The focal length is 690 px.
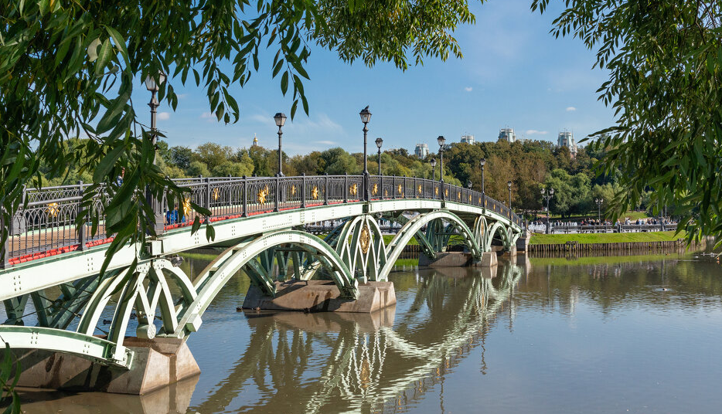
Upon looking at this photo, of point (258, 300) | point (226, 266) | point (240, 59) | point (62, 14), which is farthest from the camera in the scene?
point (258, 300)

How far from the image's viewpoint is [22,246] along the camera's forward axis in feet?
38.1

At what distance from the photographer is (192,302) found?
1574cm

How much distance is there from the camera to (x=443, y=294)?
31.9 m

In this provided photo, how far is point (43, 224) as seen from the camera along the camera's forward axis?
11449 millimetres

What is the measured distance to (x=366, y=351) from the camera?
1974 centimetres

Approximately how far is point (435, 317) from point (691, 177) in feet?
71.0

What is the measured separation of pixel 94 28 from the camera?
9.73 feet

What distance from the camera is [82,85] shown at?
3.80 m

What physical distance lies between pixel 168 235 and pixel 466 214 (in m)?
31.1

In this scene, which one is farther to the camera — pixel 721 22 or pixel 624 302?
pixel 624 302

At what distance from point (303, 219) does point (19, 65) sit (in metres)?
17.1

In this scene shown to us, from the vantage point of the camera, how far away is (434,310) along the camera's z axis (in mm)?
27526

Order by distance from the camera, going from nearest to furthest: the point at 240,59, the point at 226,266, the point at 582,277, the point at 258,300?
1. the point at 240,59
2. the point at 226,266
3. the point at 258,300
4. the point at 582,277

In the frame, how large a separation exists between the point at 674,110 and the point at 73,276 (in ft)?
32.6

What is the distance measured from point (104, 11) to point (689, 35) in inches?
203

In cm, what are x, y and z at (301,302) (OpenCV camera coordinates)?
(-221, 355, 2568)

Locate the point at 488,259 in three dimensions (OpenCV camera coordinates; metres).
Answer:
(8.12, 3.35, 43.67)

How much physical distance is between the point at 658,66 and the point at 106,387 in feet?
41.1

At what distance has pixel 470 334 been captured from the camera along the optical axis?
22478 millimetres

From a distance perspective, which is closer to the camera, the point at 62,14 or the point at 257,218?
the point at 62,14

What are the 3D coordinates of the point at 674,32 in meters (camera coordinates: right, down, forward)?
(3.21, -1.79, 6.98)

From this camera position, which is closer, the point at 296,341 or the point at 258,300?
the point at 296,341
